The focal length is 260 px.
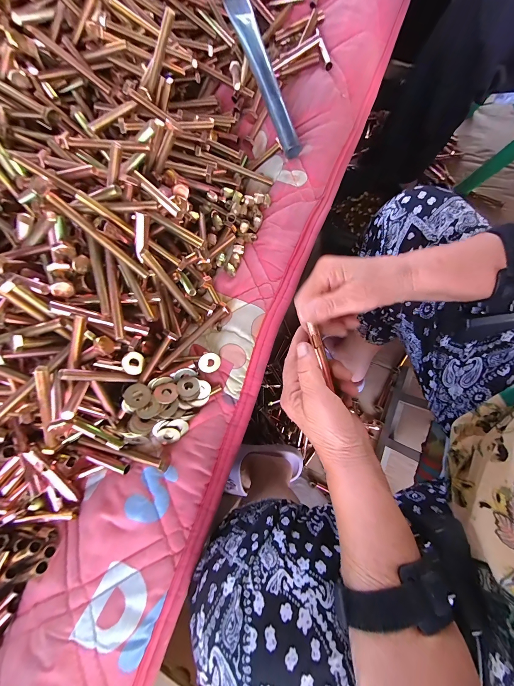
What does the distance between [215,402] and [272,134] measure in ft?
1.24

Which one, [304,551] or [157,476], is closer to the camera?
[304,551]

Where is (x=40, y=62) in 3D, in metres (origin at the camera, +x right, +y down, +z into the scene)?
(-0.262, -0.339, 0.322)

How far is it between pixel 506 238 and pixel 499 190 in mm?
811

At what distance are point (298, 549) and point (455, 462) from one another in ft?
0.67

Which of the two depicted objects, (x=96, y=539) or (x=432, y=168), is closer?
(x=96, y=539)

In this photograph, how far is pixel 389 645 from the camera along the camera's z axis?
17.2 centimetres

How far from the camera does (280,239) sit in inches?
12.82

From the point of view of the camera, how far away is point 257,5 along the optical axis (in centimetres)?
39.6

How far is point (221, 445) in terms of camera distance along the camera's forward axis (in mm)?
295

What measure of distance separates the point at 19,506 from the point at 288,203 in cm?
47.0

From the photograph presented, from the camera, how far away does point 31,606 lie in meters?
0.27

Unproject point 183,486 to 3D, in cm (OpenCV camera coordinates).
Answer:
(-7.8, 15.2, 28.1)

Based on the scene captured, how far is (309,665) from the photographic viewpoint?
0.19 metres

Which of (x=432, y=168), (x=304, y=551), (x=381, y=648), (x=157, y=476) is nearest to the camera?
(x=381, y=648)

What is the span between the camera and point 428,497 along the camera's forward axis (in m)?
0.32

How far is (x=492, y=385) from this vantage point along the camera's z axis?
1.018 ft

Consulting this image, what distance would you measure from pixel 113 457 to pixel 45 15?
1.697 ft

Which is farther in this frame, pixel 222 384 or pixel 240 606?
pixel 222 384

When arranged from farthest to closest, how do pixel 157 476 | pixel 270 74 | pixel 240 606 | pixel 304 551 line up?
pixel 270 74, pixel 157 476, pixel 304 551, pixel 240 606

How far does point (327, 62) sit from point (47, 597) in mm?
727

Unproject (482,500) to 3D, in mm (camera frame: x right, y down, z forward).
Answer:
(204, 142, 233)

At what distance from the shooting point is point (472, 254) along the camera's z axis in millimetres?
230
